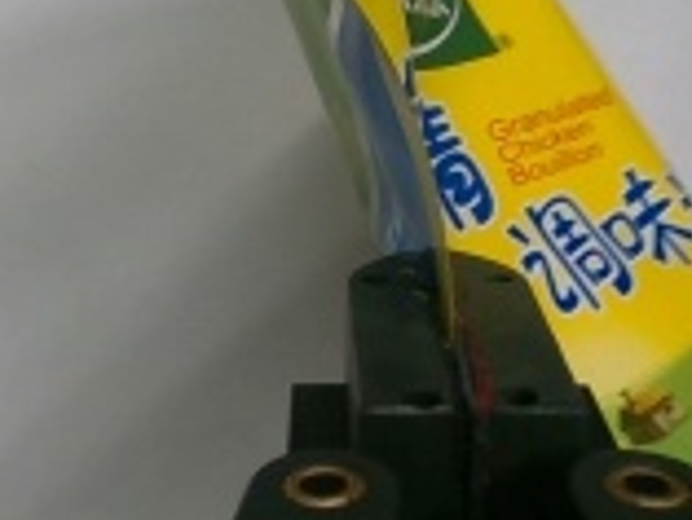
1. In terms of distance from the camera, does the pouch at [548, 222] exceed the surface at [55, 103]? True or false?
false
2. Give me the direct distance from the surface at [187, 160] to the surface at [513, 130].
The Euclidean distance from the surface at [187, 160] to the surface at [513, 130] measures 7.0 centimetres.
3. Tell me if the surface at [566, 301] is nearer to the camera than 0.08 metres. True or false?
false
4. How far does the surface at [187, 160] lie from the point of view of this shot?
From where the picture was taken, the surface at [187, 160] is about 19.7 centimetres away.
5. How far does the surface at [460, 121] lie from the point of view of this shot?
The estimated depth of the surface at [460, 121] from the camera is 15.5 centimetres.
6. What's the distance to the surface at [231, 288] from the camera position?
From where the picture was taken, the surface at [231, 288] is about 18.6 centimetres away.
